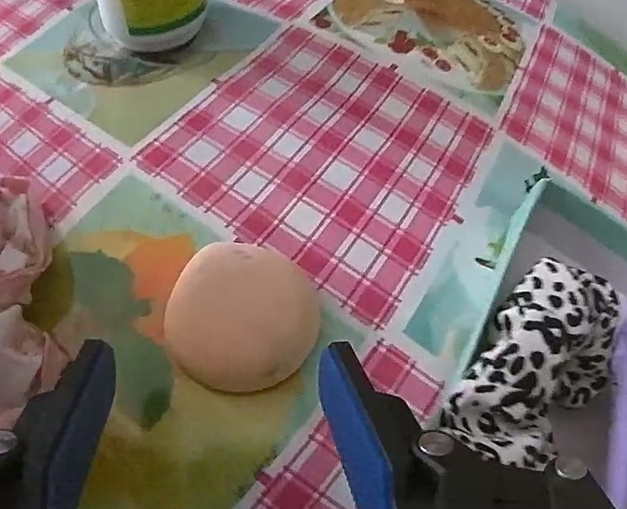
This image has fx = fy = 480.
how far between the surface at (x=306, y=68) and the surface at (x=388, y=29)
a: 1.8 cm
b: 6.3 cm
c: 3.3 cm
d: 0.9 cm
b
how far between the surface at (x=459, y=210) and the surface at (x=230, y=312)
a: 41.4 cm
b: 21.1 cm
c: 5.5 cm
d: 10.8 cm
d
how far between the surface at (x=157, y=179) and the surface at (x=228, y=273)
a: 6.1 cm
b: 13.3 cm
a
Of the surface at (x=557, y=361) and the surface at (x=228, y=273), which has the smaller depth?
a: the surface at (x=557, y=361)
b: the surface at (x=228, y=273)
a
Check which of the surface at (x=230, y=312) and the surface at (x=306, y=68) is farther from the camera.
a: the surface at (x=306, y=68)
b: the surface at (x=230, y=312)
a
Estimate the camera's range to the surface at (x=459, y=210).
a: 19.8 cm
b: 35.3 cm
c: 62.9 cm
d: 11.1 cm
a
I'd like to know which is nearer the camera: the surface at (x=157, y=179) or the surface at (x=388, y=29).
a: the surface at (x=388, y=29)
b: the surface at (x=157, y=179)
b
